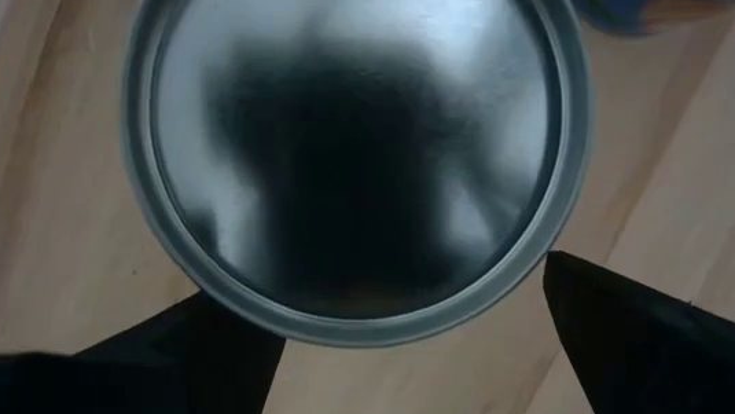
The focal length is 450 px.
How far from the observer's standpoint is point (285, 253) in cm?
7.2

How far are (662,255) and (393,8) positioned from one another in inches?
7.05

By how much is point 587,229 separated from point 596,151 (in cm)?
3.2

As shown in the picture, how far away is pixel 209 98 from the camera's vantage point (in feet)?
0.233

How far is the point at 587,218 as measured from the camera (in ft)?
0.593

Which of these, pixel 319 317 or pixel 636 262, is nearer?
pixel 319 317

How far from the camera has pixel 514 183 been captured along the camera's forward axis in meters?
0.073

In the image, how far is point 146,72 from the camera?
0.070 m

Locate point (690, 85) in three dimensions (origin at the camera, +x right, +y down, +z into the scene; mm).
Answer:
(133, -50, 174)

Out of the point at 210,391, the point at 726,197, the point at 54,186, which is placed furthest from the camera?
the point at 726,197

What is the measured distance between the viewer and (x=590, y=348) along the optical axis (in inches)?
3.41

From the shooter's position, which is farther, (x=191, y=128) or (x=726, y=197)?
(x=726, y=197)

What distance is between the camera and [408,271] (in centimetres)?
7.3

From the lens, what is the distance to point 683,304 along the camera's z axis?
0.075 metres

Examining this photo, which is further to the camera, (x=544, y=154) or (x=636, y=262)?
(x=636, y=262)

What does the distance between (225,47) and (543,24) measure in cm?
5.2

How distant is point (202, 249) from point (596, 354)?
0.075 metres

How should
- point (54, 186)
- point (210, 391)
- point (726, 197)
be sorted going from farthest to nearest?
point (726, 197), point (54, 186), point (210, 391)

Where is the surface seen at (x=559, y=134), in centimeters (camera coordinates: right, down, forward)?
(3.3, -1.2, 7.3)

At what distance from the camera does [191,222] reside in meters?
0.072

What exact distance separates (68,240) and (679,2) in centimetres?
21.6

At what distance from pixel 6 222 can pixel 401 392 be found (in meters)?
0.160

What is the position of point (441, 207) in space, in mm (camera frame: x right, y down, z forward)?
(12, 0, 73)
